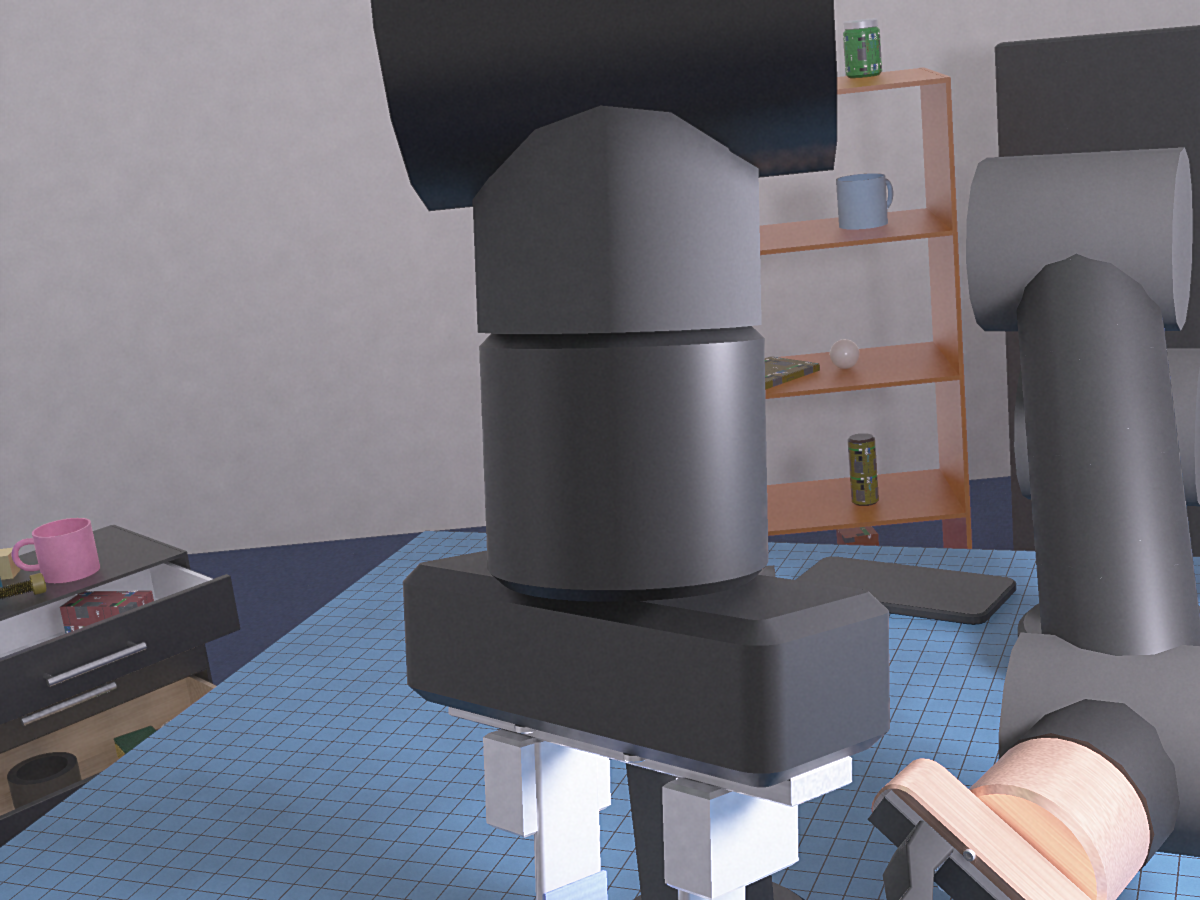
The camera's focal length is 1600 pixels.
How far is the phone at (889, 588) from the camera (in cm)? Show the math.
Real span ≈ 16.0 cm
Endpoints: (798, 578), (1004, 602)
Apparent span = √((1004 - 798)² + (602 - 578)²) = 207 px
Depth = focal length · real span / apparent span = 1600 · 16.0 / 207 = 123.7 cm
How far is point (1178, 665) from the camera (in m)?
0.712
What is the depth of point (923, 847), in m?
0.630
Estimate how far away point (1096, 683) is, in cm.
71.7
